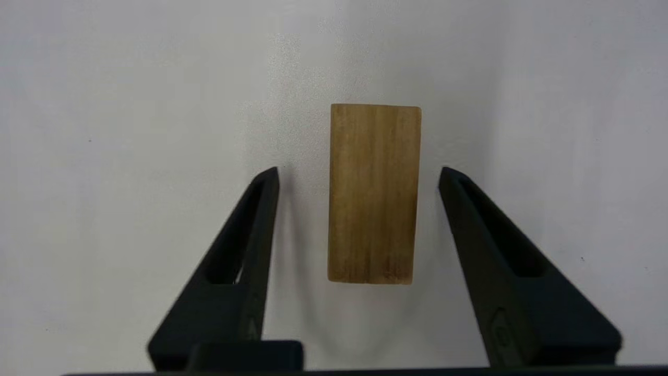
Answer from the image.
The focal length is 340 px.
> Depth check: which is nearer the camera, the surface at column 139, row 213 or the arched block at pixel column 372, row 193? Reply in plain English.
For the surface at column 139, row 213 versus the arched block at pixel column 372, row 193, closer to the camera is the arched block at pixel column 372, row 193.
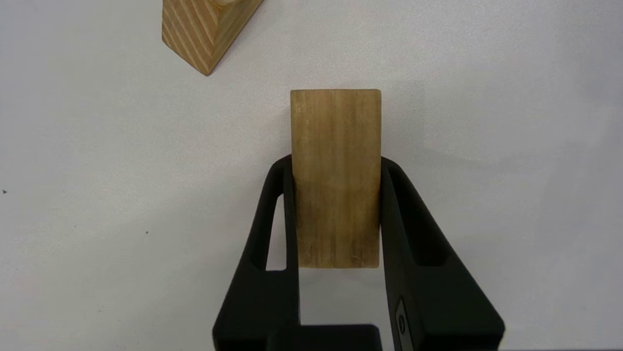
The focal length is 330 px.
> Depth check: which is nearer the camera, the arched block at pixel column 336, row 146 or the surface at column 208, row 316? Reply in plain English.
For the arched block at pixel column 336, row 146 versus the surface at column 208, row 316, closer to the camera is the arched block at pixel column 336, row 146.
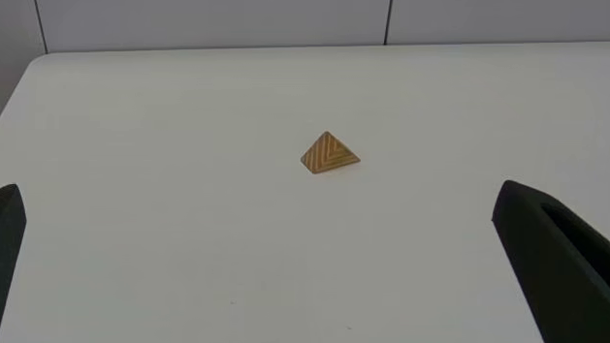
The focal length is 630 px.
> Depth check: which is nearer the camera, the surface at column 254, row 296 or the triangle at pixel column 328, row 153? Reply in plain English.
For the surface at column 254, row 296 versus the triangle at pixel column 328, row 153, closer to the camera is the surface at column 254, row 296.
